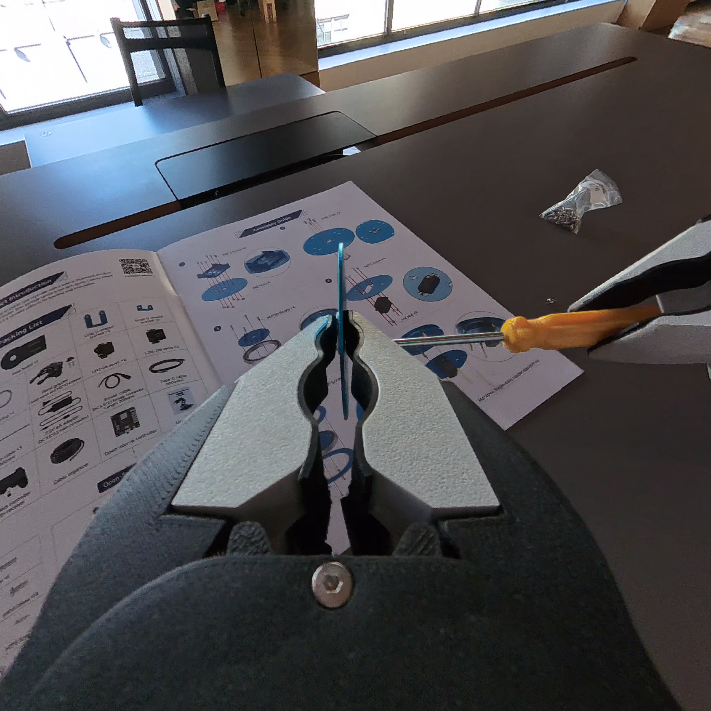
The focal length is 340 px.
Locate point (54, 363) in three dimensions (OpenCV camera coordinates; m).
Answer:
(-0.194, 0.005, 0.210)

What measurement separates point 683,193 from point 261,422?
49.1 cm

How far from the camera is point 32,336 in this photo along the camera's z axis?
222mm

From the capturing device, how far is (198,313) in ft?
0.837

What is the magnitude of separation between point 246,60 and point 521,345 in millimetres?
3033

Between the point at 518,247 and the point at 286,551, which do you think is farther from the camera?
the point at 518,247

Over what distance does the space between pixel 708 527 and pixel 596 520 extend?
0.186 feet

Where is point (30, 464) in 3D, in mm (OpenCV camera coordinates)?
(-177, 59, 179)

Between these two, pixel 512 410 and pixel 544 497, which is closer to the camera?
pixel 544 497

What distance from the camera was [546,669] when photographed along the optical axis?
4.4 cm

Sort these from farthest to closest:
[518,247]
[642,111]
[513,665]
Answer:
[642,111]
[518,247]
[513,665]

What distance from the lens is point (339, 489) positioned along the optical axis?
0.189m

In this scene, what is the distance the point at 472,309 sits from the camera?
26.6 centimetres

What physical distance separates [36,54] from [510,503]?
3640 millimetres

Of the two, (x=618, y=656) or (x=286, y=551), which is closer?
(x=618, y=656)

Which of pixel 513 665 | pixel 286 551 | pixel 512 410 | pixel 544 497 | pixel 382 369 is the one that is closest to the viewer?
pixel 513 665

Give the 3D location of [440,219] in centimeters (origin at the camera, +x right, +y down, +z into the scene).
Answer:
(8.2, -13.3, 33.1)

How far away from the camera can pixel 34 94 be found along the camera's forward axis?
2.268 meters

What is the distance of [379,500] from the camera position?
0.072m

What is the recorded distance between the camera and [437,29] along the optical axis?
11.734 ft

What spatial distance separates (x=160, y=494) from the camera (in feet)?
0.216

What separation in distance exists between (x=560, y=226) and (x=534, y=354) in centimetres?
16.3

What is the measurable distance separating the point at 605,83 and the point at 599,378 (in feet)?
1.858
